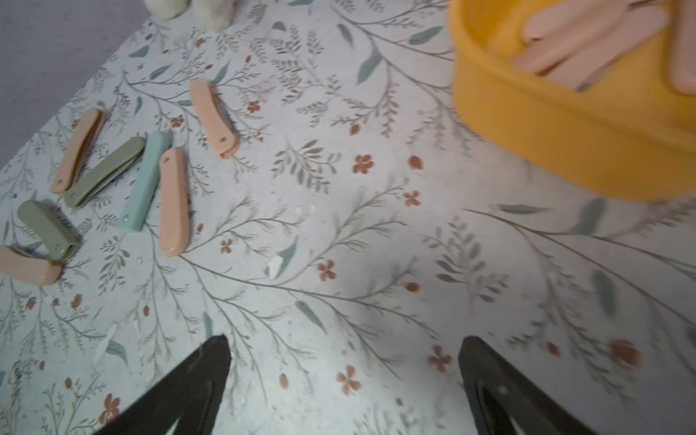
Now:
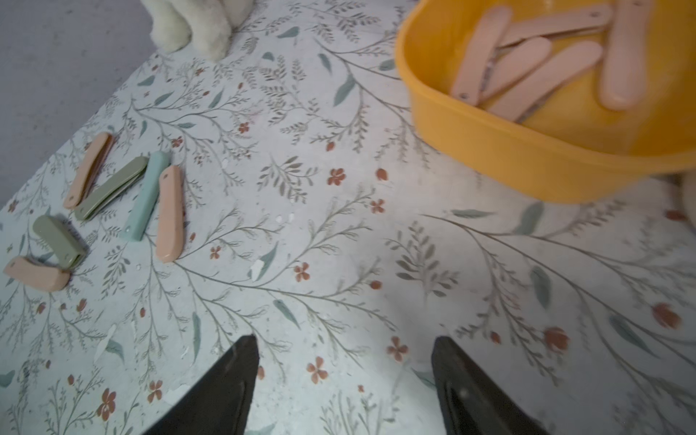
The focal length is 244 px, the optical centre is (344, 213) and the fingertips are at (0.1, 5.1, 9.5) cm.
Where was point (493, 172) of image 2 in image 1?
[547, 161]
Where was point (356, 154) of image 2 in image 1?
[385, 139]
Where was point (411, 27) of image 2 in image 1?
out of view
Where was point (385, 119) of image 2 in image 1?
[418, 100]
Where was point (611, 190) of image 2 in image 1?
[686, 184]
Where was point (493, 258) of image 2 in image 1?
[549, 260]
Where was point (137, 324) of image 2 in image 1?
[141, 324]
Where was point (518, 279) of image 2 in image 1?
[579, 284]
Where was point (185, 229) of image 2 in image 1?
[191, 219]
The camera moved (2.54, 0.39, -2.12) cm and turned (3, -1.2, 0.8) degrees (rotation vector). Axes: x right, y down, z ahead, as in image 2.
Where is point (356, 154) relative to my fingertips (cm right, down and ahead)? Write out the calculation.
Match in image 1: (385, 139)
Lens distortion: small
With the camera's turn undone = (385, 139) rotated by (-3, 1.2, -0.8) degrees = (389, 152)
Disparity in x = 389 - 356 = 33 px
Pixels from centre = 389 - 344 = 45 px
Depth = (focal length * move right - pixels from centre * move ahead) / disparity = (244 * 2.54 - 45 * (-2.12)) / 33 = (619.76 - (-95.4)) / 33 = 715.16 / 33 = 21.7 cm
Right of the camera: about 1.0 cm
Down from the camera: about -4.9 cm
Offset = (right, down, depth) - fingertips = (1.0, -4.9, 21.7) - (0.1, 5.1, 9.5) = (0.9, -10.0, 12.2) cm
Between the fingers? no
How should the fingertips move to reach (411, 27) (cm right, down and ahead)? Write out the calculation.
Match in image 1: out of view, so can't triangulate
Estimated depth: about 16.1 cm
Right of the camera: about 4.4 cm
Down from the camera: about -11.4 cm
Offset = (right, down, depth) - fingertips = (4.4, -11.4, 16.1) - (0.1, 5.1, 9.5) = (4.3, -16.5, 6.6) cm
Between the fingers? no
